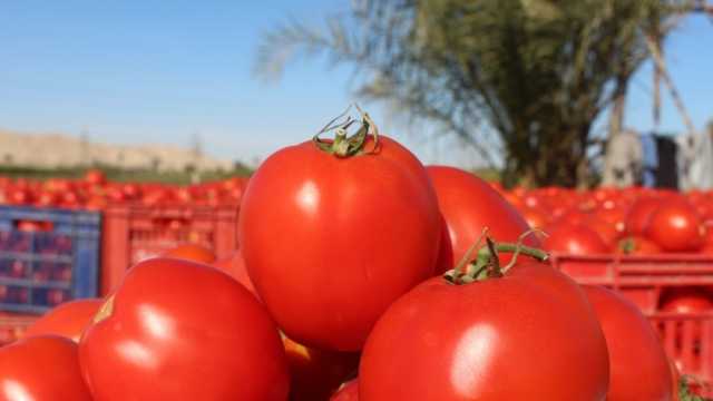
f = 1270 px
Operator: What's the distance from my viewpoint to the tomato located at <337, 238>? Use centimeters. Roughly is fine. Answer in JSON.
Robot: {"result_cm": 47}
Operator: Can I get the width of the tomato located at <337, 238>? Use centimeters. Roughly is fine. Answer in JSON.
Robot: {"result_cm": 7}
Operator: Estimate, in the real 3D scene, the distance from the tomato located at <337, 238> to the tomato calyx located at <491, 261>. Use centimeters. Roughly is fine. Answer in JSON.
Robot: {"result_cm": 6}
